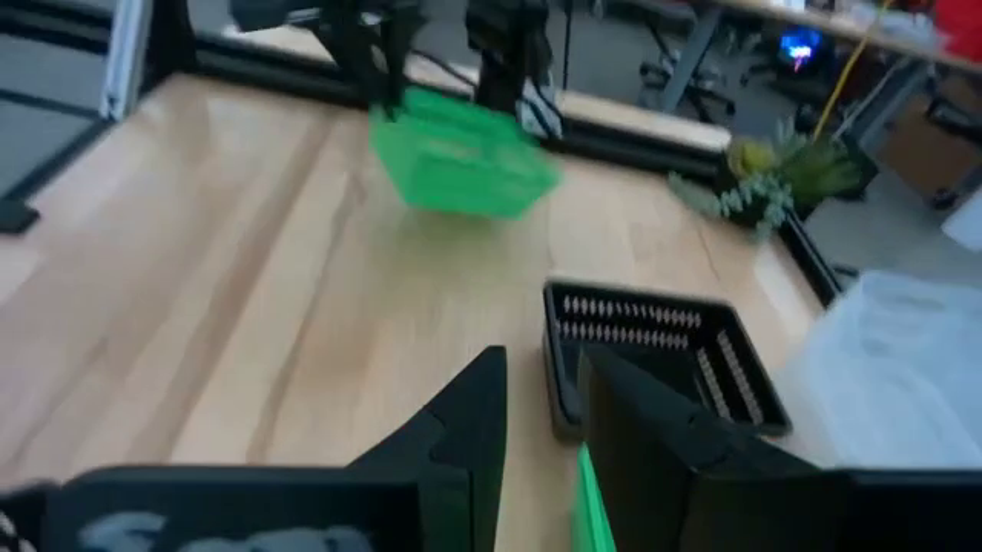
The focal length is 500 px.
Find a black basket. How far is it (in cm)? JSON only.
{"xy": [680, 336], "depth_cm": 40.1}
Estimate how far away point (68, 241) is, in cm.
35.5
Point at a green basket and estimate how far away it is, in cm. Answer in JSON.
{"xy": [471, 167], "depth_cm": 37.4}
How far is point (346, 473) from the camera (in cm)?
3.5
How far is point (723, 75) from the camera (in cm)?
338.4
